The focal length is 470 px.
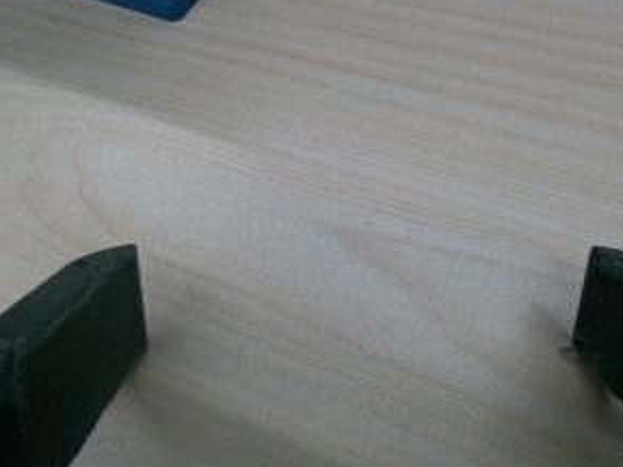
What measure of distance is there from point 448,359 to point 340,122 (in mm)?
67

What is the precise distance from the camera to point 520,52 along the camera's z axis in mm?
138

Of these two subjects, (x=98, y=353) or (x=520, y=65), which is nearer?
(x=98, y=353)

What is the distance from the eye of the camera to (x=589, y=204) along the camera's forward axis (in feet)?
0.374

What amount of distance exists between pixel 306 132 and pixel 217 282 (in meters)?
0.047

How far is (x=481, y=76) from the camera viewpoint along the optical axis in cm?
13.4

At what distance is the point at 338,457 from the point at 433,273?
0.044 metres

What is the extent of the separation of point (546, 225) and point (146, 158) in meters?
0.101

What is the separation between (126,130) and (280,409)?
0.083 metres

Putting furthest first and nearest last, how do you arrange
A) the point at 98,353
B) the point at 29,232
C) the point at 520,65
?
the point at 520,65 > the point at 29,232 > the point at 98,353

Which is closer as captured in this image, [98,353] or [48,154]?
[98,353]

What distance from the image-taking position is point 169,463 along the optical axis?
0.089 meters

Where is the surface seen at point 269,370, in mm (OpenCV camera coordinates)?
(-9, 28, 97)

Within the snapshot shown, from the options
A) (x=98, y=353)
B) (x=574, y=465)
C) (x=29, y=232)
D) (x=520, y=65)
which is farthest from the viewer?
(x=520, y=65)

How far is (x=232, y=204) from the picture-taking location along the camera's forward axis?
11.5 centimetres

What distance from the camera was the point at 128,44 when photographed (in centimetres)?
14.1

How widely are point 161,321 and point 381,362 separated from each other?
0.048 metres

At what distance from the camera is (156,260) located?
0.356 feet

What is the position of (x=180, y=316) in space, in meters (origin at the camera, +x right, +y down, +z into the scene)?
(-0.028, 0.018, 0.102)

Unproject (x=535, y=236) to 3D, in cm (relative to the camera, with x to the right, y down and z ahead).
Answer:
(5.3, 0.1, 11.0)

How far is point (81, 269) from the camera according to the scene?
71mm

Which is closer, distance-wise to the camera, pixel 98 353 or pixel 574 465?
pixel 98 353

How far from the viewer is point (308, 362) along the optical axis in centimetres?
9.7
